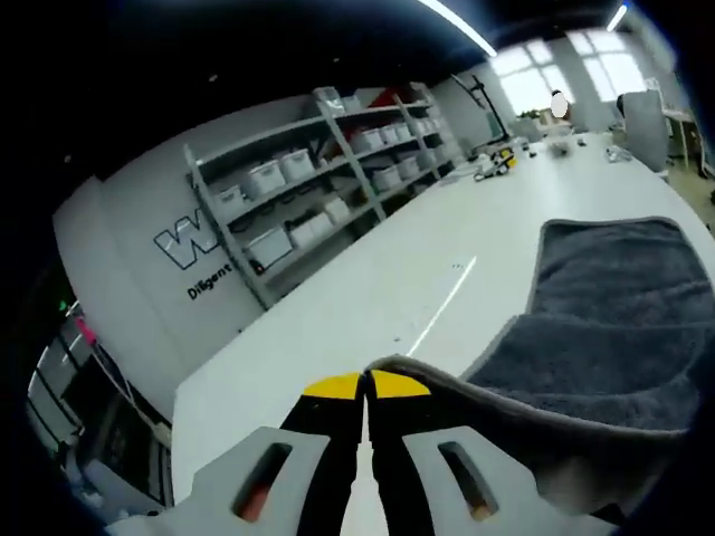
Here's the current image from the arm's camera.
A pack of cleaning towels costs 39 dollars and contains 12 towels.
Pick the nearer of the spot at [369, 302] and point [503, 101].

the spot at [369, 302]

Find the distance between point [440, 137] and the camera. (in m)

about 4.22 metres

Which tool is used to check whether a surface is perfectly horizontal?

A spirit level

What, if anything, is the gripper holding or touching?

It is gripping the edge of a dark gray cloth.

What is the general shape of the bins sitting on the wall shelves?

Roughly rectangular boxes

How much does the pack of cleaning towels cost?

39 dollars

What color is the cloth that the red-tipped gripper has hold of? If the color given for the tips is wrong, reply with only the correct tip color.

Yellow

